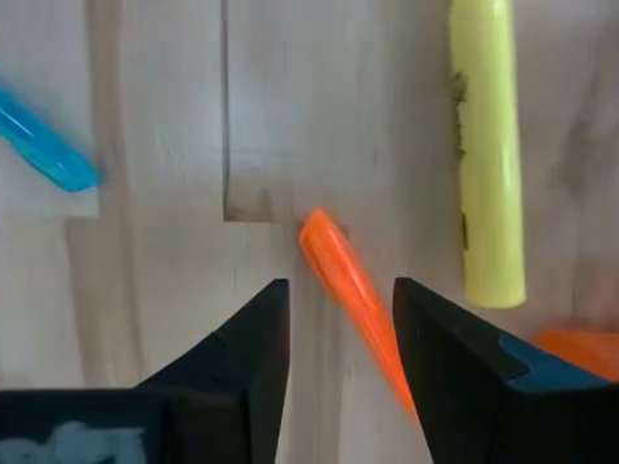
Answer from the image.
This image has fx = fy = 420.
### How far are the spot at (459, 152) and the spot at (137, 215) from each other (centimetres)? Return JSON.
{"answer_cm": 10.9}

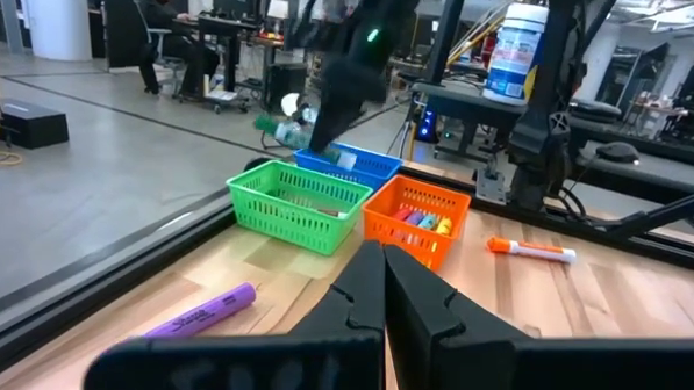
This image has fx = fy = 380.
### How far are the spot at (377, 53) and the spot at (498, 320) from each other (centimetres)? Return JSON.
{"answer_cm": 34.4}

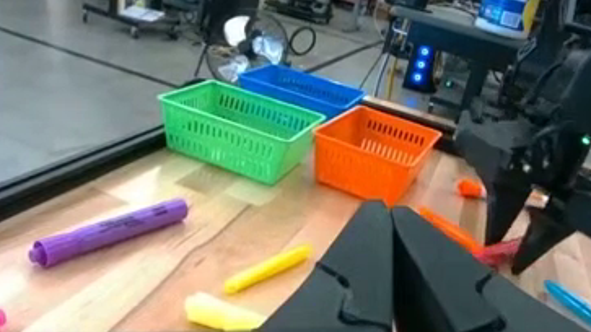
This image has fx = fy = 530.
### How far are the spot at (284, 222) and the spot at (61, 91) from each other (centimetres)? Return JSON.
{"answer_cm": 207.2}

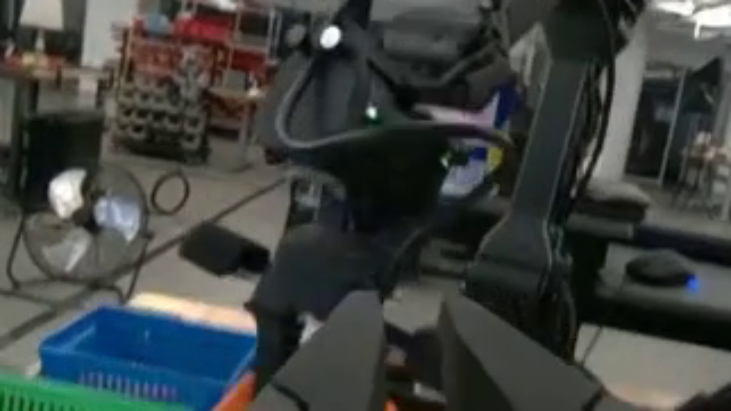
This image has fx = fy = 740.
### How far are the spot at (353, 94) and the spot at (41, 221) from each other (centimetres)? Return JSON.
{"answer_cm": 320.6}

